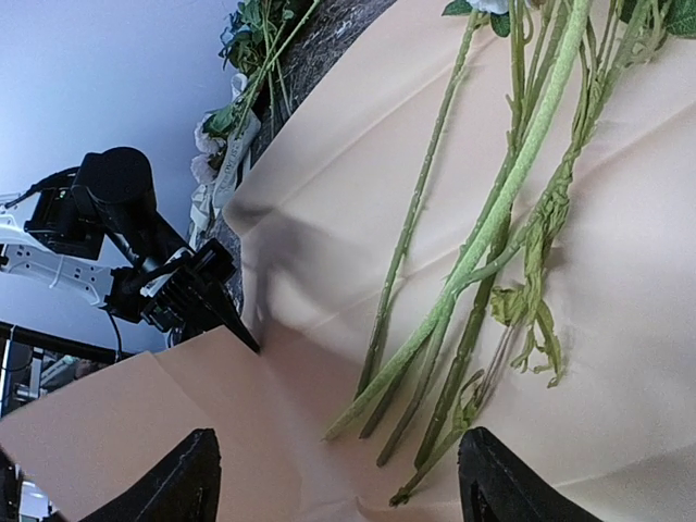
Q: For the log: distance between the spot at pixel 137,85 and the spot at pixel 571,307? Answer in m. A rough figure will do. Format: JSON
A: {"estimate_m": 0.87}
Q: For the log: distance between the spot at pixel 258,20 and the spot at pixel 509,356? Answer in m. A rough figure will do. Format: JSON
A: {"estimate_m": 0.61}
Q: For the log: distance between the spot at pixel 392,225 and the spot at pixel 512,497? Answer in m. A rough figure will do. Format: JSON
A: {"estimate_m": 0.20}
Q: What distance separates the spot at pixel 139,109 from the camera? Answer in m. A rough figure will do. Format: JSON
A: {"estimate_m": 0.70}
